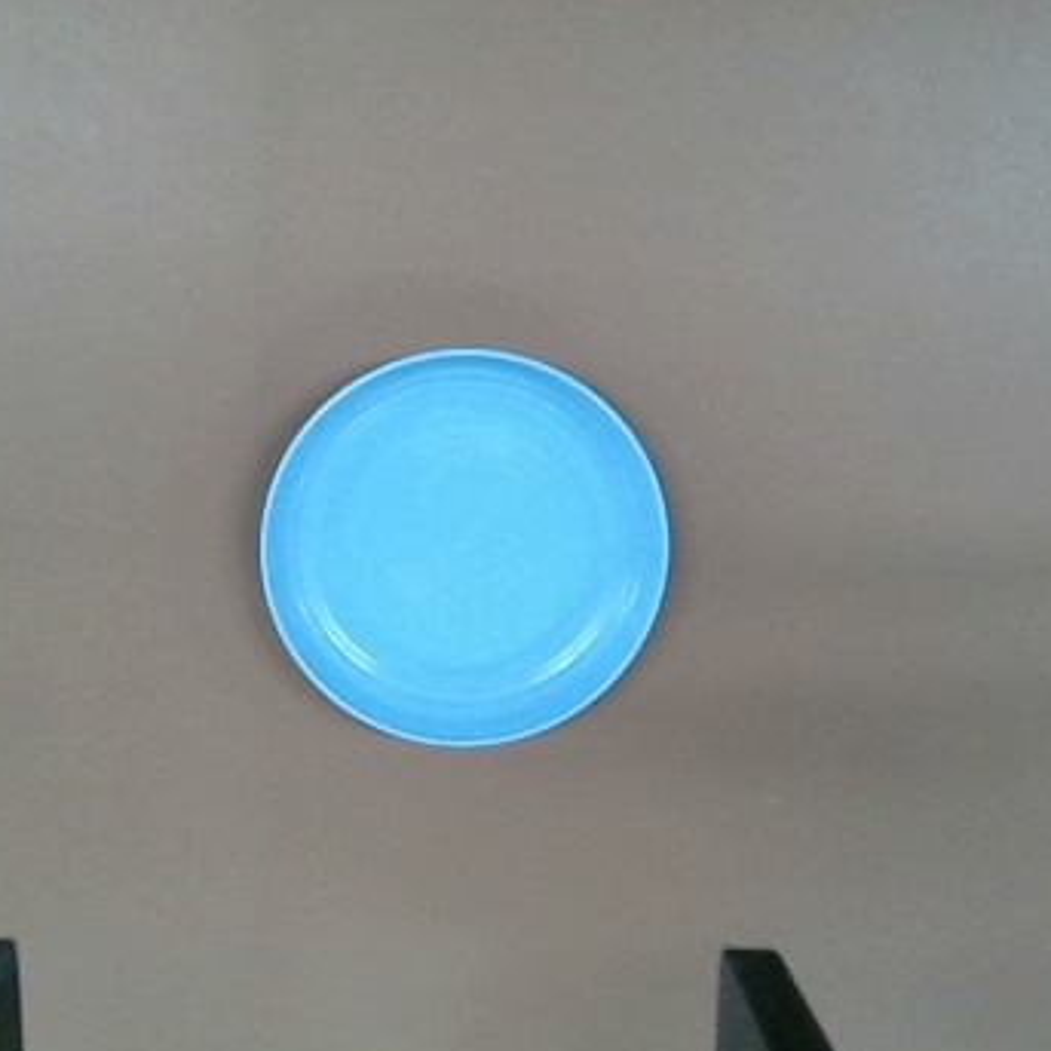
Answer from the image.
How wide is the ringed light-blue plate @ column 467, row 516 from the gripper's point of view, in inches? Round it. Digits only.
8
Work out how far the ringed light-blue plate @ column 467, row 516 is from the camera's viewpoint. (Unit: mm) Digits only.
592
